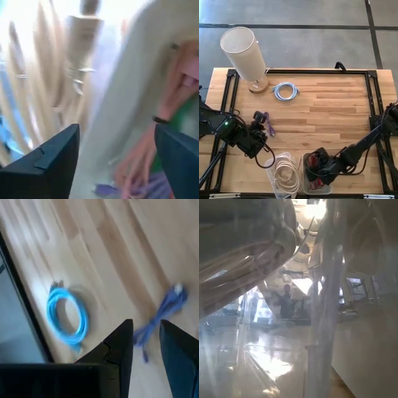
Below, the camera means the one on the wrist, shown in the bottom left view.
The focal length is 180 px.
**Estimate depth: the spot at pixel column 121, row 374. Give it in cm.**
It's 6.2 centimeters away.

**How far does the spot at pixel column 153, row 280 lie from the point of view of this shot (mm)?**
It's roughly 320 millimeters from the lens.

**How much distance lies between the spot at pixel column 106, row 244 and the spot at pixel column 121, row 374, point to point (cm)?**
Close to 34.2 centimeters.

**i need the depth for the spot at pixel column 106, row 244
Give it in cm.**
37.4 centimeters.

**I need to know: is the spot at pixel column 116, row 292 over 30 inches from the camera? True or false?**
false

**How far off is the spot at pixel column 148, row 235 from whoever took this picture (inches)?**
Roughly 12.4 inches.

